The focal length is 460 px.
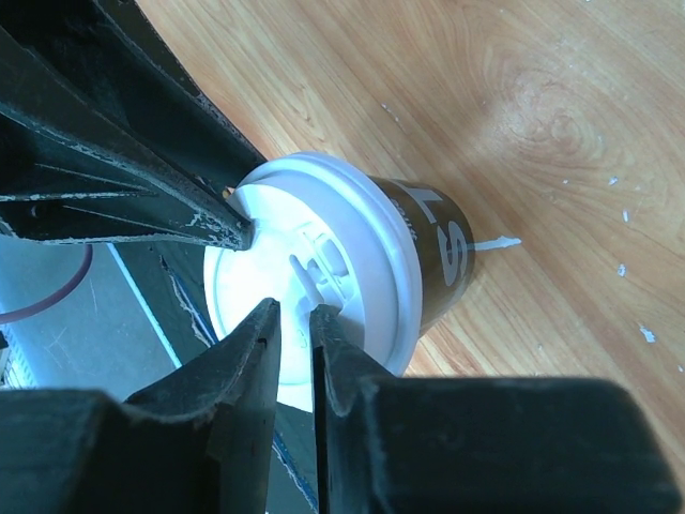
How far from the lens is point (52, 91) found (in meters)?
0.11

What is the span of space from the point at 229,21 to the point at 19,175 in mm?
189

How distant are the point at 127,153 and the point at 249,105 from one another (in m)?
0.17

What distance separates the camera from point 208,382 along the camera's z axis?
0.08 metres

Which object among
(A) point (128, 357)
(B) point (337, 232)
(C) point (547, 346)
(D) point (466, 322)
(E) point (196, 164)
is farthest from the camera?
(A) point (128, 357)

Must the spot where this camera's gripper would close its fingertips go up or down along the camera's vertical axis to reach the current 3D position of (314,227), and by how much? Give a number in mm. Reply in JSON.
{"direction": "up", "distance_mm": 26}

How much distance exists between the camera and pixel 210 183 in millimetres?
177

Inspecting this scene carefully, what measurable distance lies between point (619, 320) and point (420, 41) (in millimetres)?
147

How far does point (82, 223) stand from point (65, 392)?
14.2cm

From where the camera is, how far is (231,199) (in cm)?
15.3

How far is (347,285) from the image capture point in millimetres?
131

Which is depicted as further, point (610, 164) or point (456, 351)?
point (456, 351)

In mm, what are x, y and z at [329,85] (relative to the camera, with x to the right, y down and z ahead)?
(-8, -92, 246)

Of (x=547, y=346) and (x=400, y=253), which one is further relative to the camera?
(x=547, y=346)

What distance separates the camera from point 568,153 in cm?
18.7

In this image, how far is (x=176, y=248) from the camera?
353 millimetres

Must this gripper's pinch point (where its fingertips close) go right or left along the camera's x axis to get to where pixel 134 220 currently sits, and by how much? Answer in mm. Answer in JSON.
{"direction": "left", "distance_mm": 57}

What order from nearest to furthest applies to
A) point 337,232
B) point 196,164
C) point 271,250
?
point 337,232 → point 271,250 → point 196,164

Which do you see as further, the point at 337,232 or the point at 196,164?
the point at 196,164

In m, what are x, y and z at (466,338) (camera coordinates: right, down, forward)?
(0.060, 0.040, 0.228)

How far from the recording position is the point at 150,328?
1.304 feet

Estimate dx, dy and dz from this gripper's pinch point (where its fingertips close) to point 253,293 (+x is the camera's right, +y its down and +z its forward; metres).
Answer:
(-0.016, -0.004, 0.009)

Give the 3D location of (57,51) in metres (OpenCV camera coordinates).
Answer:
(-0.091, -0.065, 0.139)

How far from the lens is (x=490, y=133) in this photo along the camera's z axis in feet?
0.67

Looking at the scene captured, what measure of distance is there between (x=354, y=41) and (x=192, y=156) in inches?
4.53

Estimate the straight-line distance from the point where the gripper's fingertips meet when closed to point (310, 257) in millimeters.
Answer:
20

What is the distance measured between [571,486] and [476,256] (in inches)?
7.59
